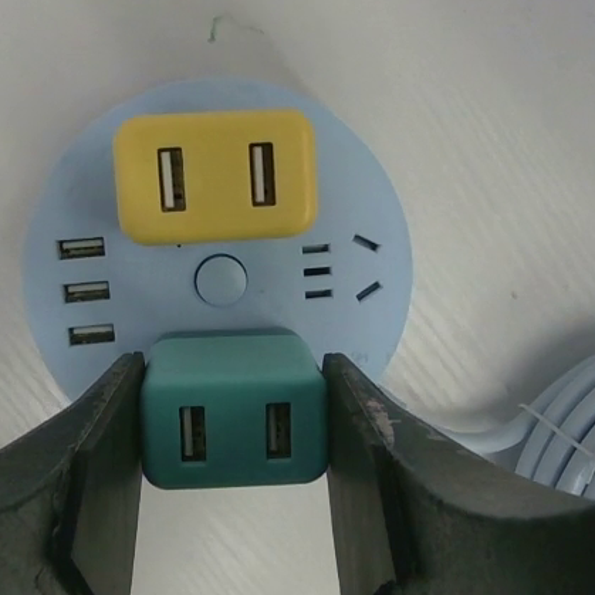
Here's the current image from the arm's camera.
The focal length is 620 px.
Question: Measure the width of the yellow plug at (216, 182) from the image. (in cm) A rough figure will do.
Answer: 3 cm

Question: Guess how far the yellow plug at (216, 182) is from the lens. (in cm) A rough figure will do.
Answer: 13 cm

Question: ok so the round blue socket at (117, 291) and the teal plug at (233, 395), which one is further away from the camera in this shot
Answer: The round blue socket

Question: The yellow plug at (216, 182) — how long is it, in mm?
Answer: 43 mm

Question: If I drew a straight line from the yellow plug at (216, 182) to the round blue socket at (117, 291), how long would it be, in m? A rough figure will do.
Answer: 0.05 m

